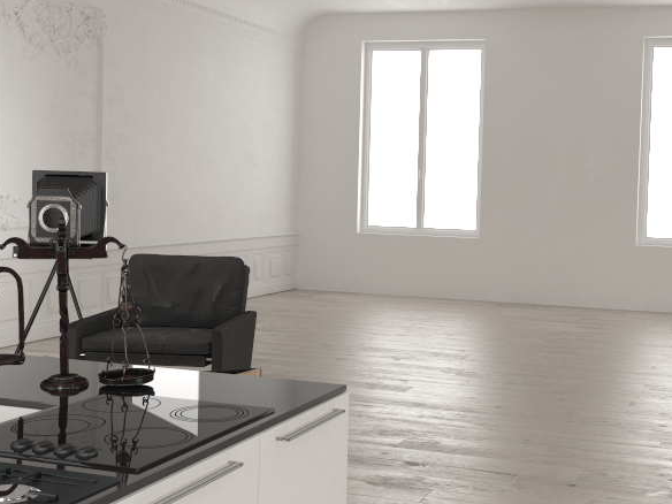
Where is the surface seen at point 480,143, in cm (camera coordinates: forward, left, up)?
(1342, -192, 145)

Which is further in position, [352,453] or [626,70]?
[626,70]

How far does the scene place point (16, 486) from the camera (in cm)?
202

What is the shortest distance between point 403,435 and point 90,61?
5563 millimetres

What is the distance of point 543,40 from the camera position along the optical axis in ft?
42.3

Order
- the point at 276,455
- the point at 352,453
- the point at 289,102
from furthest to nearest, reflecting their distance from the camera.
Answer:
1. the point at 289,102
2. the point at 352,453
3. the point at 276,455

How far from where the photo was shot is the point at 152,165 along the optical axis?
11.0 m

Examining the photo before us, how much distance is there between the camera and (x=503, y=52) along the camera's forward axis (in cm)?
1310

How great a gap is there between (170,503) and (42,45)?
7897 mm

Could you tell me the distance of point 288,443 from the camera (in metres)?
2.70

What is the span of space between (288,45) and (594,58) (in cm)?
409

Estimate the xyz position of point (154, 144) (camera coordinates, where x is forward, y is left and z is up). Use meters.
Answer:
(11.03, 1.91, 1.15)

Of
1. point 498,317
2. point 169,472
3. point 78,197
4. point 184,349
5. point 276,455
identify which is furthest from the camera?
point 498,317

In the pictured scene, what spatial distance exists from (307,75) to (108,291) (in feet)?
16.7

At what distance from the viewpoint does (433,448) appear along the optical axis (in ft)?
19.0

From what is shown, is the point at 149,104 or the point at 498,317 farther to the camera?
the point at 498,317

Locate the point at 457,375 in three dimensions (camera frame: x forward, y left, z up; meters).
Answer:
(8.02, -0.96, -0.98)

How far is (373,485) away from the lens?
509 cm

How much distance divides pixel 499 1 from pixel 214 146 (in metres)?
3.95

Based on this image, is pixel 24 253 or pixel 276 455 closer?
pixel 276 455

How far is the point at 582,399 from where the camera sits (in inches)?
281

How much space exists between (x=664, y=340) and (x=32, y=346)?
6.02 meters

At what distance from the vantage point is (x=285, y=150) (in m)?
13.9
